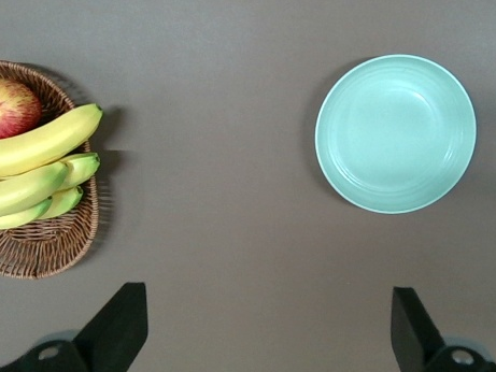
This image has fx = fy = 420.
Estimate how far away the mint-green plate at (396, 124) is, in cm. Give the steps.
Real size ≈ 19.8 cm
Opposite edges: (315, 134), (476, 134)
Apparent size = 476 - 315 = 161 px
Depth = focal length · real size / apparent size = 420 · 19.8 / 161 = 51.7 cm
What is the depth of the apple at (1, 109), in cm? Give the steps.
Real size ≈ 6.7 cm
Opposite edges: (1, 79), (1, 138)
Apparent size = 138 - 79 = 59 px
Depth = focal length · real size / apparent size = 420 · 6.7 / 59 = 47.7 cm
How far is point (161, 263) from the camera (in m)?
0.574
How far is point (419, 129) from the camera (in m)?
0.533
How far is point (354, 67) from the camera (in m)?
0.521
